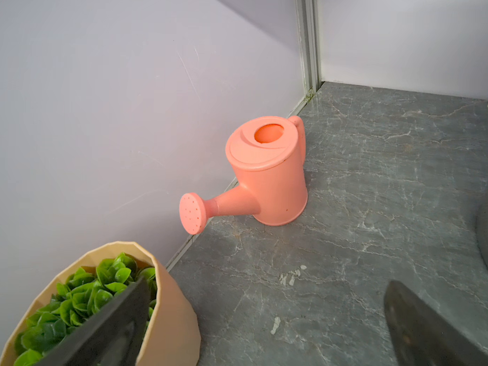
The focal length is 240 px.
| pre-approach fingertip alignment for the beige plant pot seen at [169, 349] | left 7 cm / down 14 cm |
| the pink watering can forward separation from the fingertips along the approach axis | 21 cm |
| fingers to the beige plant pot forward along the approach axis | 5 cm |
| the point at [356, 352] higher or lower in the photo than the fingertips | lower |
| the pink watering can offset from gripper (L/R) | right 1 cm |
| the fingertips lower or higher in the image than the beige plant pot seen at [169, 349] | higher |
